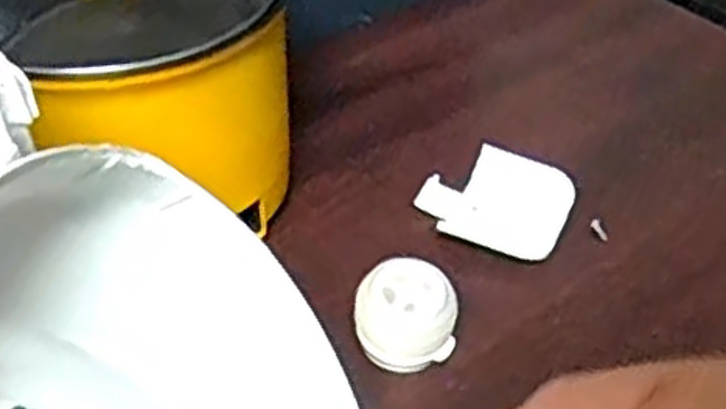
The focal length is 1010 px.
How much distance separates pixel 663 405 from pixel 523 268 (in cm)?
29.2

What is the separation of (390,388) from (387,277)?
0.051 metres

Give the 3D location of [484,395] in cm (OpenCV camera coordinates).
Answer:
(5.5, 8.7, 45.2)

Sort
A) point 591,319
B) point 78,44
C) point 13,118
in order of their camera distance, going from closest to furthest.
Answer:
point 13,118, point 591,319, point 78,44

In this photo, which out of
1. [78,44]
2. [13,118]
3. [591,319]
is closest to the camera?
[13,118]

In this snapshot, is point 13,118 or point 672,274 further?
point 672,274

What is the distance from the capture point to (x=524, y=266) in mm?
515

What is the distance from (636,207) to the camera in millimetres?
568

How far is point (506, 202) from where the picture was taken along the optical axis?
1.811 feet

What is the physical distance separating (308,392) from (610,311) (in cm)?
19.7

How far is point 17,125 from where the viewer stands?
315 millimetres

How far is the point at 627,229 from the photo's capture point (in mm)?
550

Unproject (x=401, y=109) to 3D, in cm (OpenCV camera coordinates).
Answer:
(3.0, -6.9, 75.5)

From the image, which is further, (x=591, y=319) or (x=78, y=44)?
(x=78, y=44)

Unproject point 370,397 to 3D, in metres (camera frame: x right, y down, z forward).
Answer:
(0.004, 0.088, 0.456)

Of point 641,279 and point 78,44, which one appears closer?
point 641,279

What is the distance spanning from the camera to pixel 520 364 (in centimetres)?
47.0

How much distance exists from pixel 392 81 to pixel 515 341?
0.320 metres

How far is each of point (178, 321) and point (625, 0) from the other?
0.580m

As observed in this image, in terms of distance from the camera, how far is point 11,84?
309 mm

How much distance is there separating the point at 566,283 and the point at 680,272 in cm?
6.3

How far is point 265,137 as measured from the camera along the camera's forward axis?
51.8 cm

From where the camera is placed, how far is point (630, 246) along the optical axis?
0.539 m
